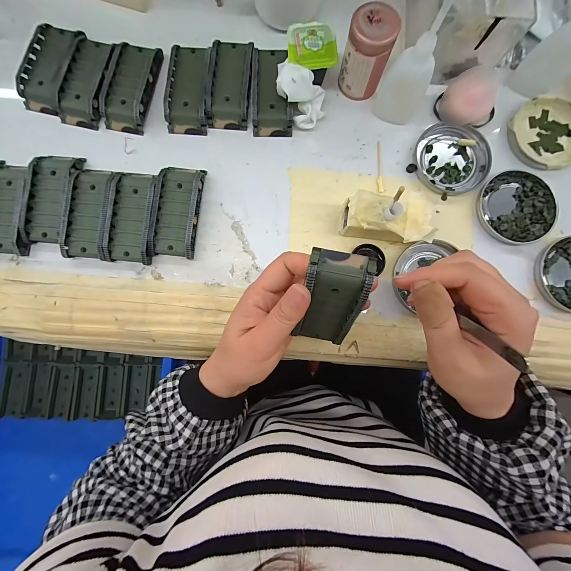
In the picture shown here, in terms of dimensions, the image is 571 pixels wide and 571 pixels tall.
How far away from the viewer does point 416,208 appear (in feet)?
0.843

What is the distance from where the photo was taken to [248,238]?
0.289m

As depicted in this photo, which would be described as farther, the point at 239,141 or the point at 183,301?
the point at 239,141

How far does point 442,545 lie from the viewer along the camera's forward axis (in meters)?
0.158

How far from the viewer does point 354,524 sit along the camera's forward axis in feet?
0.541

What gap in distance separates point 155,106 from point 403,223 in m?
0.297

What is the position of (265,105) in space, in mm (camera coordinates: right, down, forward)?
(-22, -194, 292)

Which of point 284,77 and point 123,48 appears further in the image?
point 123,48

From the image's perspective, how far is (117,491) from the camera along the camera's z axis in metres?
0.232

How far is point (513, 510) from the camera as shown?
0.794 ft

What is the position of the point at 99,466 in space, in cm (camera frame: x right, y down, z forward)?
(-18.2, 17.6, 26.5)

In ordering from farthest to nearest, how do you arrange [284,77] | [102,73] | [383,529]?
[102,73] → [284,77] → [383,529]

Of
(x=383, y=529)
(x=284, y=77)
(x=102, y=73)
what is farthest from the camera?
(x=102, y=73)

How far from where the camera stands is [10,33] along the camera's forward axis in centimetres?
31.6

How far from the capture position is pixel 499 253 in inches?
11.24

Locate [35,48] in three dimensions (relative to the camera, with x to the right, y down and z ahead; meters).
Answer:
(-0.275, -0.260, 0.298)

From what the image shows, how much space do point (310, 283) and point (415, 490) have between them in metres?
0.157

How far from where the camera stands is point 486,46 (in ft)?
0.895

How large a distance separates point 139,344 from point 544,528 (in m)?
0.410

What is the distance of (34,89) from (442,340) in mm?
464

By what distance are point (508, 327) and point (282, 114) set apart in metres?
0.281

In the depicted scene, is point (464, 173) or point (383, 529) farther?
point (464, 173)

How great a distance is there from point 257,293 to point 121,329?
162mm
